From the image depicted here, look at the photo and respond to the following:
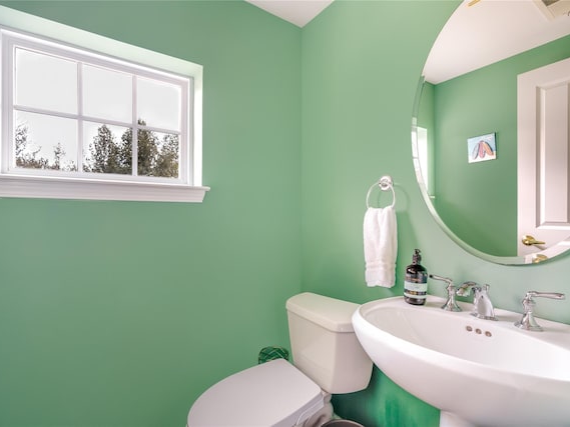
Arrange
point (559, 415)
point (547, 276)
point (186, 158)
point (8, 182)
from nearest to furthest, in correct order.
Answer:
point (559, 415), point (547, 276), point (8, 182), point (186, 158)

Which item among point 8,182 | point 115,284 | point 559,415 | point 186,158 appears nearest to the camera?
point 559,415

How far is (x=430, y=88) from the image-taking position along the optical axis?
1136 millimetres

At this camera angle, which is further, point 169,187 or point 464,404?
point 169,187

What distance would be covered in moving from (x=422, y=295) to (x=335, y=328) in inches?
14.0

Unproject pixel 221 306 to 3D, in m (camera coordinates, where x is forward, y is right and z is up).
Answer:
(1.54, -0.33, -0.48)

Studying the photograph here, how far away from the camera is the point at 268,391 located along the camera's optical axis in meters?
1.15

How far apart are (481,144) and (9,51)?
6.06 ft

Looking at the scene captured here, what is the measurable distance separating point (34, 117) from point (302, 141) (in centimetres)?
127

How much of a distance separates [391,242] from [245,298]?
844mm

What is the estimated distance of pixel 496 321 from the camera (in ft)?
2.81

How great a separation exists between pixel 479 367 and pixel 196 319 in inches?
48.7

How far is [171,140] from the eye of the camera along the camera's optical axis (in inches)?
61.3

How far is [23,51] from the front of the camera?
4.16ft

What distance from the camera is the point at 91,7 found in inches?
48.7

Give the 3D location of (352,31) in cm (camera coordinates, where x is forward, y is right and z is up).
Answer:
(146, 34, 92)

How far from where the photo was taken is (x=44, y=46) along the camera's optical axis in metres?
1.28

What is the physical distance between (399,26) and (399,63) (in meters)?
0.16

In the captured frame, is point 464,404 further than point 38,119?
No

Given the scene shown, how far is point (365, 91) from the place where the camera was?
139 cm

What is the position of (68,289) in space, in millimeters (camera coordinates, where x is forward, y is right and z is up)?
(1211, -862, -304)

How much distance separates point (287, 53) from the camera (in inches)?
68.9

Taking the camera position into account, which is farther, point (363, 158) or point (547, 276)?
point (363, 158)
